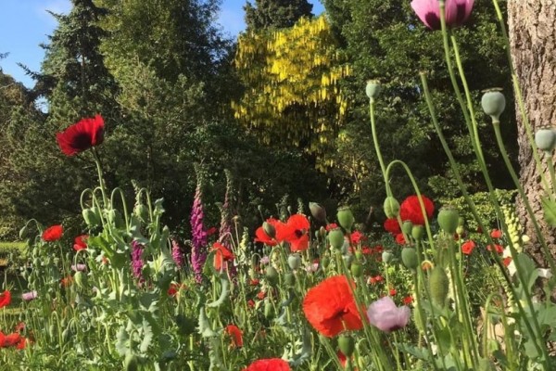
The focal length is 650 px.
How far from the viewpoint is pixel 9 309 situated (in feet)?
21.5

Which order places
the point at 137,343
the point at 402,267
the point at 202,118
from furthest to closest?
the point at 202,118 > the point at 402,267 > the point at 137,343

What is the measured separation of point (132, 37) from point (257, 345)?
1436cm

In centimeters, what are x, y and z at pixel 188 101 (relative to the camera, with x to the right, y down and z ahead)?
(-160, -150, 1163)

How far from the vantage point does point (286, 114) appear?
1459 centimetres

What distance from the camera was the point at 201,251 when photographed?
10.4ft

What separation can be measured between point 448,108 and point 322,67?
3.50m

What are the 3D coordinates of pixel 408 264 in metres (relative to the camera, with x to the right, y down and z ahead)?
(0.18, 0.11, 0.90)

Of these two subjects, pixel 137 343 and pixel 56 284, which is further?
pixel 56 284

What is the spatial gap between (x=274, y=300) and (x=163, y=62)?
39.6ft

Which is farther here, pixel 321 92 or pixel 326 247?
pixel 321 92

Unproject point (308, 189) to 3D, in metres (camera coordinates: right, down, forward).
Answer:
(0.60, 0.08, 12.92)

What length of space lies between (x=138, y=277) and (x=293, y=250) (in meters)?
0.87

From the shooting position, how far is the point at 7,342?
207 centimetres

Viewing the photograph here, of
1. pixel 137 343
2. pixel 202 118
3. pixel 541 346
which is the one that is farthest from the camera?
pixel 202 118

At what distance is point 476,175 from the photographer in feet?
40.6

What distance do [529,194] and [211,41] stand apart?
1302 centimetres

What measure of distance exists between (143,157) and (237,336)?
27.9 ft

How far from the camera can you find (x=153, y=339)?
167cm

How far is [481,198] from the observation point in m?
10.3

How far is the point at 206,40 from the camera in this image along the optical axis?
14820mm

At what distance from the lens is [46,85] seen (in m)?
19.2

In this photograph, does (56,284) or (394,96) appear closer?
(56,284)
